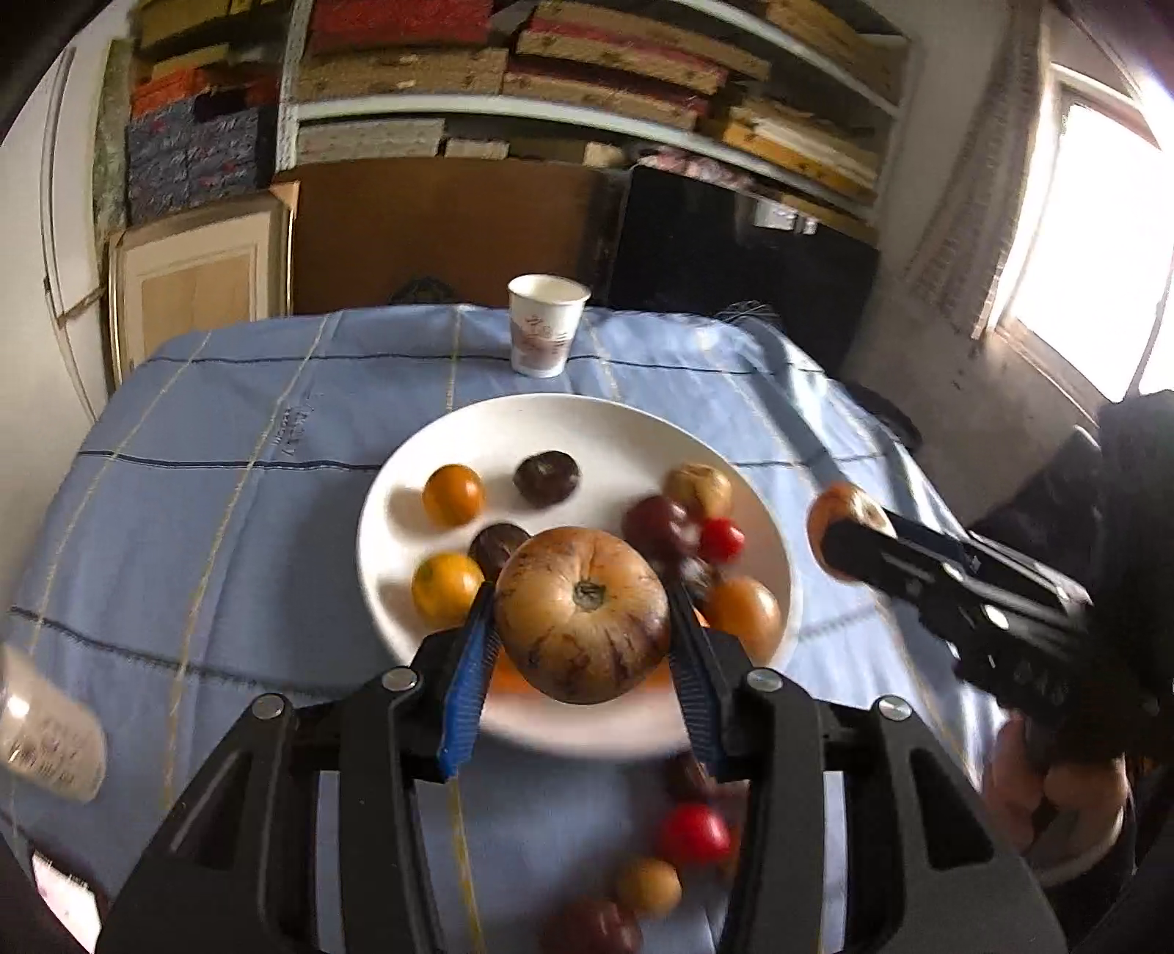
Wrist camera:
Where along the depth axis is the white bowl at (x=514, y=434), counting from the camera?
0.322 m
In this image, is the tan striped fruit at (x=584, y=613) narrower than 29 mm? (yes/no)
no
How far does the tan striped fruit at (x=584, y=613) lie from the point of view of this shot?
0.100 m
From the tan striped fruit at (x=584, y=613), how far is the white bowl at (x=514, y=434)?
0.236 m
